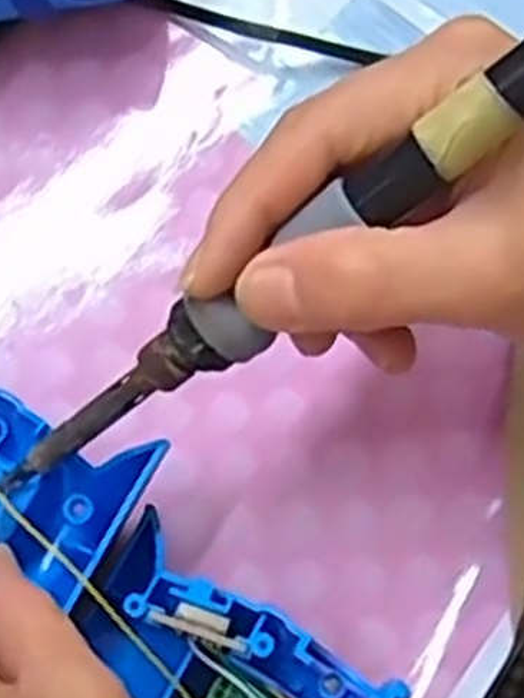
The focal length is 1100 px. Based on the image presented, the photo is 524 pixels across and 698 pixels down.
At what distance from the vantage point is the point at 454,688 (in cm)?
29.6

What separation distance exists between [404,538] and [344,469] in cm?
2.5

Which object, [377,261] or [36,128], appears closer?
[377,261]

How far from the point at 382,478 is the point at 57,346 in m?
0.102

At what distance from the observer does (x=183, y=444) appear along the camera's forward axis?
1.039ft

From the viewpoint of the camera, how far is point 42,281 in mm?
333

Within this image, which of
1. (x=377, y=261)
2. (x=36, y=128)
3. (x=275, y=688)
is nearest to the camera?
(x=377, y=261)

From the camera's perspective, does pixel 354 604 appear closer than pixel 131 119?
Yes

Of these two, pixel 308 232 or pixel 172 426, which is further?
pixel 172 426

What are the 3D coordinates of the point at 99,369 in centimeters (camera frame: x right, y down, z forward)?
(-4.7, 0.6, 32.4)

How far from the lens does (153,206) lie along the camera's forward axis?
0.341 m

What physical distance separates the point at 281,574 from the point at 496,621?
0.059 meters

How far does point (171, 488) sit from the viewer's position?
31.5cm

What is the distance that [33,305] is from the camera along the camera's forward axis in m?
0.330

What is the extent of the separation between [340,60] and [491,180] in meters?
0.136

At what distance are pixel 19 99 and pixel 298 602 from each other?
0.179 m

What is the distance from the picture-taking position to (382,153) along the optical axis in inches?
9.29

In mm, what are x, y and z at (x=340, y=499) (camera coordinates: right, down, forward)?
(22, 43, 317)

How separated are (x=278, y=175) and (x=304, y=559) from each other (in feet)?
0.407

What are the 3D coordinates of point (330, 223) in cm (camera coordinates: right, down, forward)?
(1.4, -2.7, 23.2)

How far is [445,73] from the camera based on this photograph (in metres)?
0.229

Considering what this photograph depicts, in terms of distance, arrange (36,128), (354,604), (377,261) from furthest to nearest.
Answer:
(36,128) → (354,604) → (377,261)

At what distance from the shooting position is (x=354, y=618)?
1.014 feet
